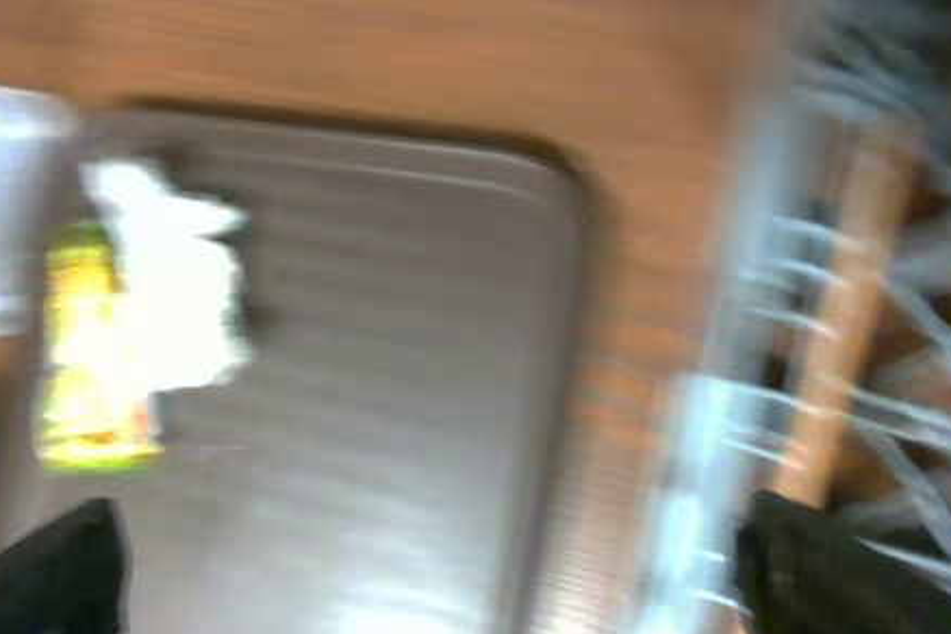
[request] Distance of the tissue seen at (166, 268) from the gripper fingertips?
[A] 0.459 meters
[B] 0.286 meters
[reply] B
